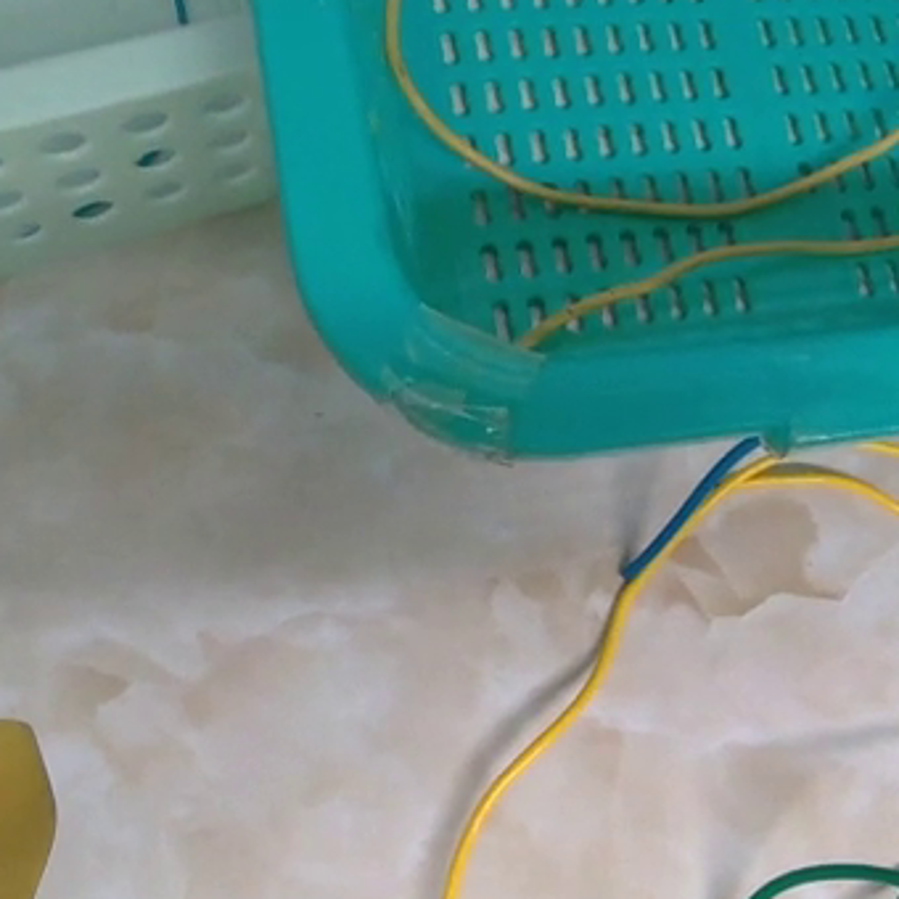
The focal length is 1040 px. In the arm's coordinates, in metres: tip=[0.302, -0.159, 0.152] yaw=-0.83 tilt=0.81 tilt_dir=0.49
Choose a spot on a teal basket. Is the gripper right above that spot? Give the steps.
Teal basket: pixel (842, 382)
Going straight down, the gripper lands at: (402, 760)
Gap right in the picture: about 0.048 m
Gap up in the picture: about 0.054 m
Picture right, in the arm's axes = (cos(yaw), sin(yaw)) = (cos(-0.83), sin(-0.83)) = (0.675, -0.738)
Picture up, in the arm's axes = (-sin(yaw), cos(yaw)) = (0.738, 0.675)
Move = gap right * picture right + gap up * picture up = 0.048 * (0.675, -0.738) + 0.054 * (0.738, 0.675) = (0.072, 0.001) m
Goal = tip + move = (0.302, -0.159) + (0.072, 0.001) = (0.374, -0.158) m
Length of the move = sqrt(0.072^2 + 0.001^2) = 0.072 m
Lined up (within 0.02 m)? 0.072 >= 0.02, so no
